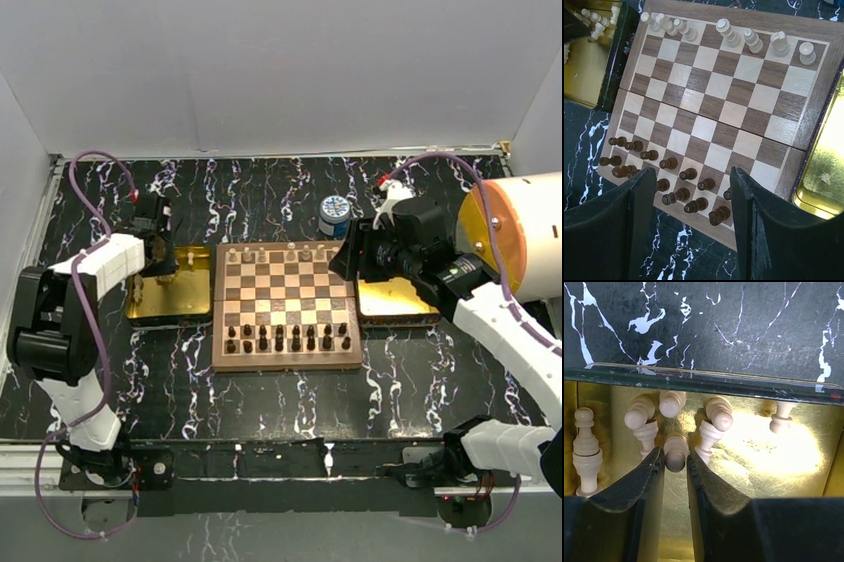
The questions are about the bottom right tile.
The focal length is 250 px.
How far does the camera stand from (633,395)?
153mm

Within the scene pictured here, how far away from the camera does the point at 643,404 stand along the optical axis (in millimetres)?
142

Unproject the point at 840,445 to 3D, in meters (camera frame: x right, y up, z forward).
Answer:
(0.088, -0.015, 0.171)

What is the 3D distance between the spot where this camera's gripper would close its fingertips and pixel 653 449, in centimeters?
1.4

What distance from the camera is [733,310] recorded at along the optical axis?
14.7cm

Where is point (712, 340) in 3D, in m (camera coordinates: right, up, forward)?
(0.004, 0.048, 0.151)

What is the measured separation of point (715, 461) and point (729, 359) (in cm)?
6.7

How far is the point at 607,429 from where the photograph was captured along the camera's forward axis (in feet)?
0.520

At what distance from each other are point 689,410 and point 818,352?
85mm

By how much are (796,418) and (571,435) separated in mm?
138

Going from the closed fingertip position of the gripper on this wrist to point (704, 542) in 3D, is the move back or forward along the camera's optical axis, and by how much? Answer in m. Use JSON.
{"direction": "back", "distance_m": 0.084}

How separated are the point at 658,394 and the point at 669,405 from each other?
0.027 meters

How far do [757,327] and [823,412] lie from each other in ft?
0.218

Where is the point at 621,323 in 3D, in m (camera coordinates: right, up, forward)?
(-0.049, 0.058, 0.144)

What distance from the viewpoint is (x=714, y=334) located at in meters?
0.150

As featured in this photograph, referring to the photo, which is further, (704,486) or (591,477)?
(591,477)

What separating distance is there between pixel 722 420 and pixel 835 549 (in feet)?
0.349

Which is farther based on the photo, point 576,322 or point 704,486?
point 576,322

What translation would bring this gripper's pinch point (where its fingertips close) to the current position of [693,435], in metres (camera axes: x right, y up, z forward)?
(0.010, 0.011, 0.014)

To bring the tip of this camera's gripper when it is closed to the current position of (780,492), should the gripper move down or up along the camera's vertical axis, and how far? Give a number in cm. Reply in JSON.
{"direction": "down", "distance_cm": 2.9}

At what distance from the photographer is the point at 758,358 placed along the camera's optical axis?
15.6cm

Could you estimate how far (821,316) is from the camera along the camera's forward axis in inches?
5.97

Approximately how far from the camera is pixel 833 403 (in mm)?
110

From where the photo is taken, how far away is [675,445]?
0.152 meters
